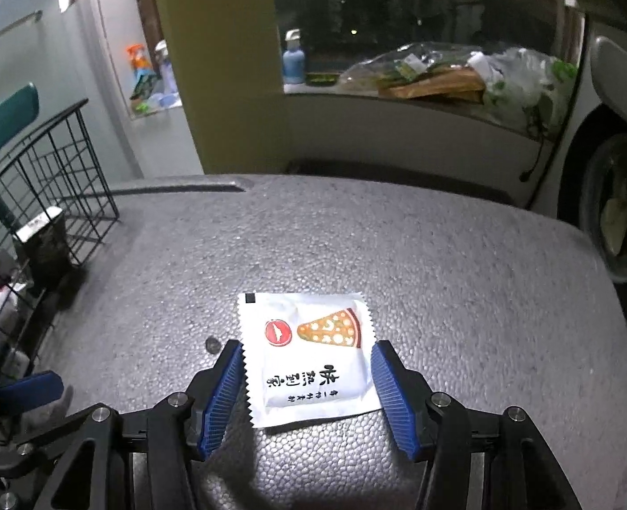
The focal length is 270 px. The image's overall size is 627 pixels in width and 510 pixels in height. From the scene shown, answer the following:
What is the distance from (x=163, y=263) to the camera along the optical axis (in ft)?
0.543

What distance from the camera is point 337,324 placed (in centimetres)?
12.9

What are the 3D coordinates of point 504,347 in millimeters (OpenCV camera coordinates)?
(105, 48, 117)

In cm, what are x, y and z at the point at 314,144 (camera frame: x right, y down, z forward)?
(0.4, -30.6, 71.2)

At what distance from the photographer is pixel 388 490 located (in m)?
0.080

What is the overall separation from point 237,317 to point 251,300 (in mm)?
13

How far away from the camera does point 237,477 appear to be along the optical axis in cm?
8.6

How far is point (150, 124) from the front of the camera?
2.395ft

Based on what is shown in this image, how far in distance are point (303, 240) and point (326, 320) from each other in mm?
59

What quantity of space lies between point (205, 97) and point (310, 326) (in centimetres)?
36.2

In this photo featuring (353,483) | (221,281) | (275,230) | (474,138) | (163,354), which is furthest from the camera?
(474,138)

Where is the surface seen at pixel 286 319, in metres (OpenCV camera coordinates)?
(-0.013, 0.031, 0.128)

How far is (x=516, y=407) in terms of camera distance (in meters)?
0.061

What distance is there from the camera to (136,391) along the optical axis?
0.110 metres

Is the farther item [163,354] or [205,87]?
[205,87]

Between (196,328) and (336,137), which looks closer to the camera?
(196,328)

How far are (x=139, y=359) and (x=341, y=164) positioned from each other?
2.344ft

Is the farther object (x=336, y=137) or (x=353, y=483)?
(x=336, y=137)

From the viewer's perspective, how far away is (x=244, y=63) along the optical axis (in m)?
0.398

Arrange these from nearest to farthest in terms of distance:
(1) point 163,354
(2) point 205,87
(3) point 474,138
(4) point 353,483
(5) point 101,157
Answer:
(4) point 353,483 < (1) point 163,354 < (2) point 205,87 < (3) point 474,138 < (5) point 101,157

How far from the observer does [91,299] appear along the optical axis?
149 mm

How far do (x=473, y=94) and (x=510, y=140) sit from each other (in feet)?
0.510

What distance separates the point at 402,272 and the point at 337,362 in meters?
0.066
